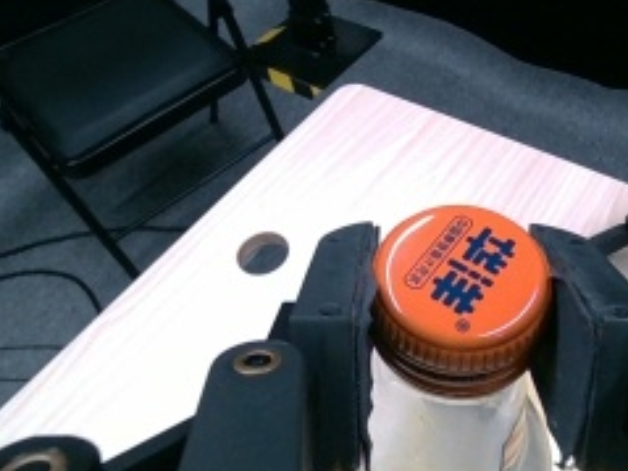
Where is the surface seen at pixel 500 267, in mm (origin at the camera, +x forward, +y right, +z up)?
(86, 29, -5)

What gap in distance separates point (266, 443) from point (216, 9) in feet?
4.011

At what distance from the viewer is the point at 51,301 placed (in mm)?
1455

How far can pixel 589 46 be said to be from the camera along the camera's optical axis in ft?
4.546

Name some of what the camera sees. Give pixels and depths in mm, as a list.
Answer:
- orange cap (461, 277): 86 mm

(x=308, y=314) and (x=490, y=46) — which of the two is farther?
(x=490, y=46)

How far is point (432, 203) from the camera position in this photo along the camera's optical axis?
0.555 metres

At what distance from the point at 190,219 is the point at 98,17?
50.0 cm

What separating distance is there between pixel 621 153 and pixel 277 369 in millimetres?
1472

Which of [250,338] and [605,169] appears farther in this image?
[605,169]

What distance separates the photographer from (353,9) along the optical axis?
1929 mm

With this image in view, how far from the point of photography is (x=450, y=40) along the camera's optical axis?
1.713 meters

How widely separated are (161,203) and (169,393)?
1.150m

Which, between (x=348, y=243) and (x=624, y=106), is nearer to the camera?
(x=348, y=243)

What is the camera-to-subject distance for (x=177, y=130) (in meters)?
1.754

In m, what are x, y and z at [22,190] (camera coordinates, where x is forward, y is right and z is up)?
(1.714, -0.791, 0.122)

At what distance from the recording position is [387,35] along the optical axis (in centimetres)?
179.5

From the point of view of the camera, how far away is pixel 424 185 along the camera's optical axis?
0.571 m
